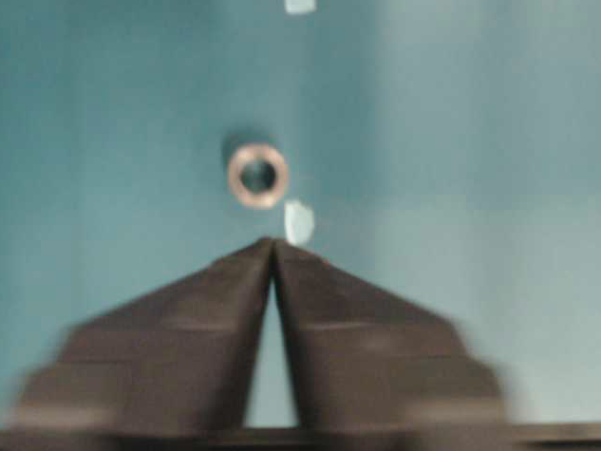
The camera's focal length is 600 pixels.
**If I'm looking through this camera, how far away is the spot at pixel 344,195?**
25.5 cm

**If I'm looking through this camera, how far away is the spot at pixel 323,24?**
24.6 cm

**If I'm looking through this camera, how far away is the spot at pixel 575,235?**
26.0 cm

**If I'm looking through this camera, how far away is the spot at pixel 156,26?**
24.4 cm

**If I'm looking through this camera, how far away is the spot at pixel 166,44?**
24.5 cm

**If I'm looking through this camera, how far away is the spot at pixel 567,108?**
25.3 cm

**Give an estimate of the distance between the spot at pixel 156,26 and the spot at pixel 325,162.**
8.9 cm

